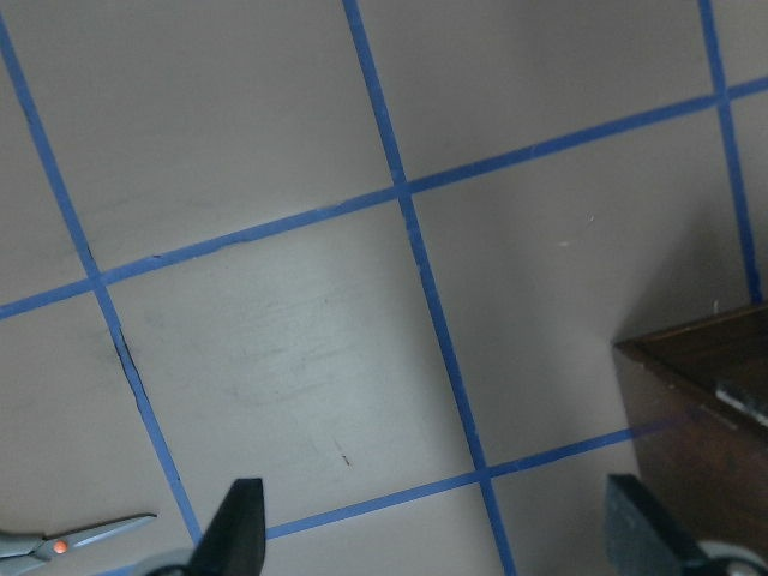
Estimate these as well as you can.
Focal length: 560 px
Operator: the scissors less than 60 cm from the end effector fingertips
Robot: yes
